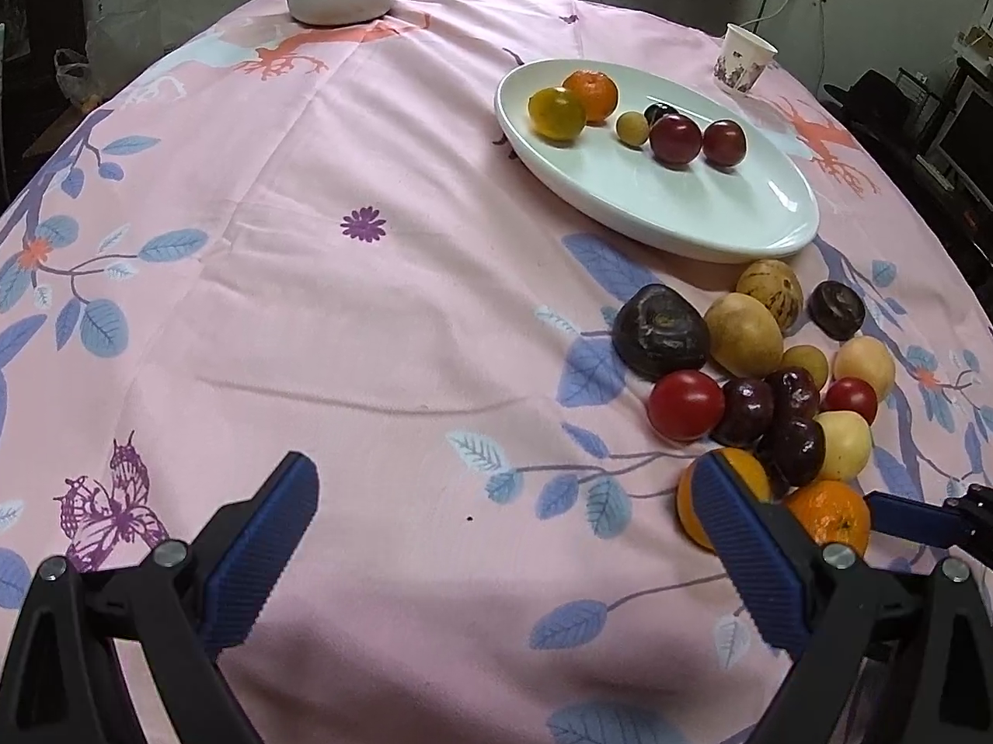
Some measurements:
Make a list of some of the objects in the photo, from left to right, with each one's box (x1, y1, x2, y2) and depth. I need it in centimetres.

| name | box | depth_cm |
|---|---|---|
| white oval plate | [495, 59, 819, 262] | 32.7 |
| orange fruit | [563, 70, 618, 123] | 33.4 |
| black stone-like fruit | [611, 283, 710, 381] | 20.6 |
| yellow-brown round fruit | [615, 111, 650, 149] | 33.1 |
| red tomato | [646, 370, 725, 442] | 18.2 |
| red tomato | [650, 113, 702, 165] | 31.5 |
| orange fruit | [676, 447, 772, 552] | 15.6 |
| yellow-brown round fruit | [705, 293, 783, 377] | 20.6 |
| black stone-like fruit | [713, 377, 774, 447] | 18.3 |
| white paper cup | [714, 24, 777, 93] | 46.9 |
| yellow-brown round fruit | [735, 259, 803, 332] | 23.0 |
| black stone-like fruit | [758, 417, 826, 495] | 16.2 |
| black stone-like fruit | [765, 366, 820, 424] | 19.0 |
| yellow-brown round fruit | [781, 344, 830, 391] | 21.2 |
| orange fruit | [786, 480, 870, 556] | 14.2 |
| black stone-like fruit | [807, 280, 865, 342] | 25.3 |
| yellow-brown round fruit | [815, 410, 873, 482] | 16.6 |
| red tomato | [822, 377, 878, 424] | 19.9 |
| yellow-brown round fruit | [833, 336, 896, 403] | 21.4 |

